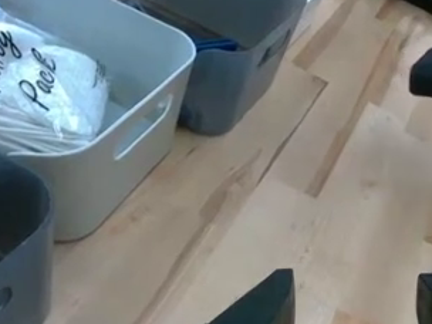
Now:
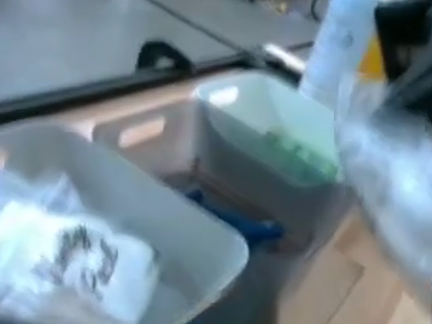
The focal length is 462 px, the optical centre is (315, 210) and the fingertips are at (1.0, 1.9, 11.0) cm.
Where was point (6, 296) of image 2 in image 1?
out of view
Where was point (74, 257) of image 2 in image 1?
[5, 66]
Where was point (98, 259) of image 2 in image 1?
[34, 68]
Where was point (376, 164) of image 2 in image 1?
out of view
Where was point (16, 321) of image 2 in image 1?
out of view
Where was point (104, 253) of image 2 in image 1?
[39, 62]
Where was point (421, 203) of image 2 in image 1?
out of view
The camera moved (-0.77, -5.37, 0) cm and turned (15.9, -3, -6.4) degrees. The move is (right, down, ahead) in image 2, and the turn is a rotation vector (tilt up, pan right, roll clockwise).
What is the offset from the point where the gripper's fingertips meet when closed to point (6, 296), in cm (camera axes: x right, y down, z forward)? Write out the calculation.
In image 1: out of view, so can't triangulate
Depth ≈ 25.0 cm
Right of the camera ≈ -16.9 cm
Down from the camera ≈ 4.7 cm
From the fingertips = (right, down, depth) - fingertips = (-16.9, 4.7, 25.0) - (1.0, 1.9, 11.0) = (-17.9, 2.8, 14.0) cm
Between the fingers? no
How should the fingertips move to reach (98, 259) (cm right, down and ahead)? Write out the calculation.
In image 1: (34, 68)
Lens distortion: small
With the camera's turn undone = (34, 68) rotated by (-15.9, 3, 6.4) degrees = (89, 176)
Shift in y = 176 - 259 = -83 px
Pixels from centre = 176 - 210 = -34 px
Depth = (focal length · move down - pixels from centre · move ahead) / shift = (462 · (-5.37) - (-34) · 0) / (-83) = (-2480.94 - 0) / (-83) = -2480.94 / (-83) = 29.9 cm
Right of the camera = (x - centre x) · depth / focal length = (98 - 315) · 29.9 / 462 = -14.0 cm
Down from the camera = (y - centre y) · depth / focal length = (259 - 210) · 29.9 / 462 = 3.2 cm
From the fingertips = (right, down, depth) - fingertips = (-14.0, 3.2, 29.9) - (1.0, 1.9, 11.0) = (-15.0, 1.3, 18.9) cm
Between the fingers? no
